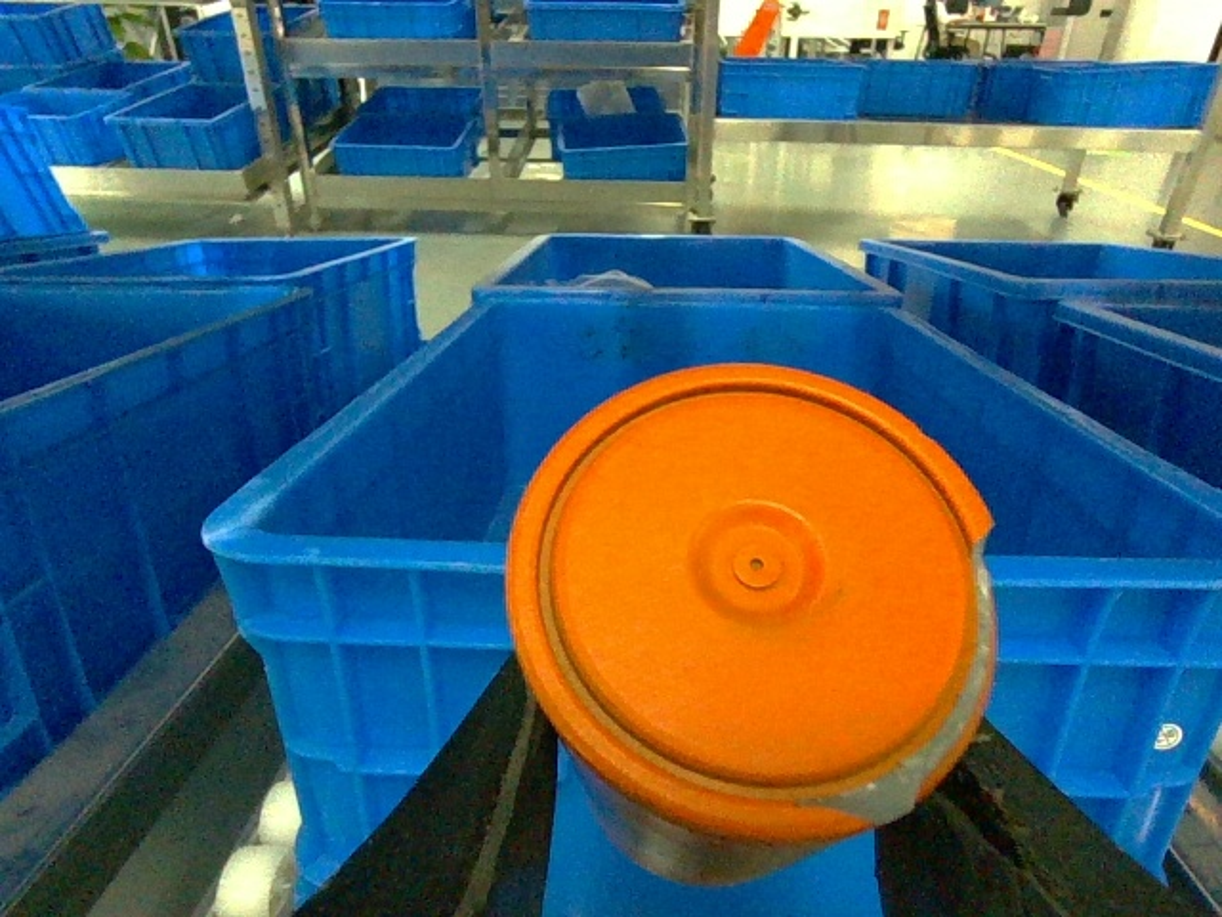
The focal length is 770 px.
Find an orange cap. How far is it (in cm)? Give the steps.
Pixel: (753, 583)
Endpoints: (529, 487), (957, 701)
Apparent span = sqrt((957 - 529)**2 + (701 - 487)**2) = 479 px
Real span ~ 4.1 cm
Depth = focal length * real span / apparent span = 770 * 4.1 / 479 = 6.6 cm
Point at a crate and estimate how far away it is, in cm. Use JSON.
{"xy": [669, 337], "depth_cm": 60.4}
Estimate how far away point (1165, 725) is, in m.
0.23
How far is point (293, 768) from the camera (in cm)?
25.0
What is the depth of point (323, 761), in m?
0.24
